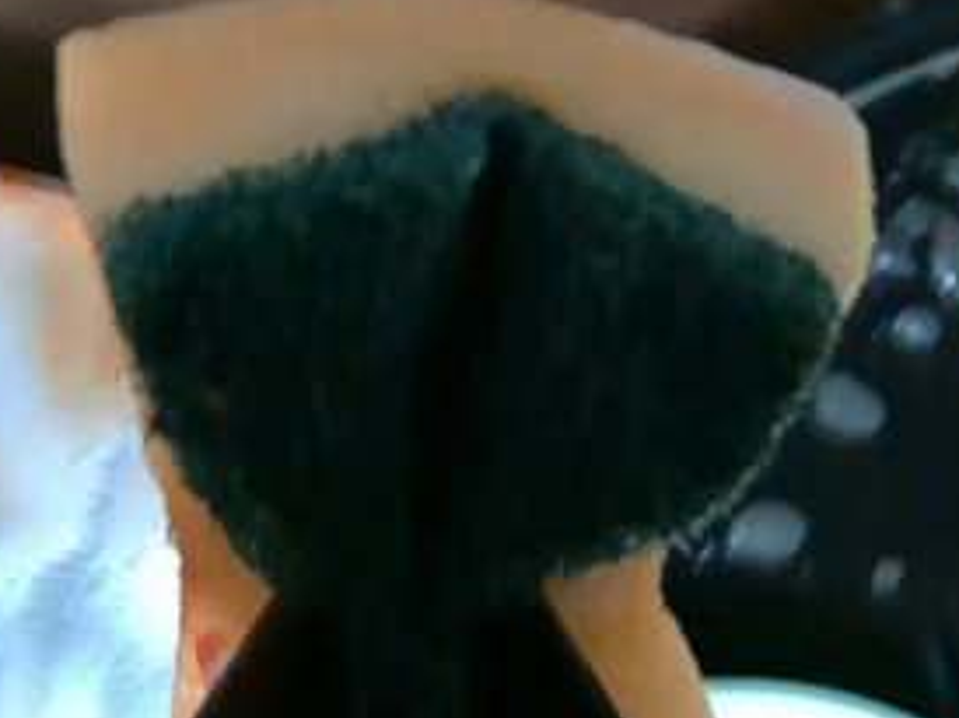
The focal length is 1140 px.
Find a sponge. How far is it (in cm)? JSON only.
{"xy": [477, 218], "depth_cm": 8.3}
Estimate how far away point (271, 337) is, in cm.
8.0
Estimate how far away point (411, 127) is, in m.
0.084
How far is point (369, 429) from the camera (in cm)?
8.0
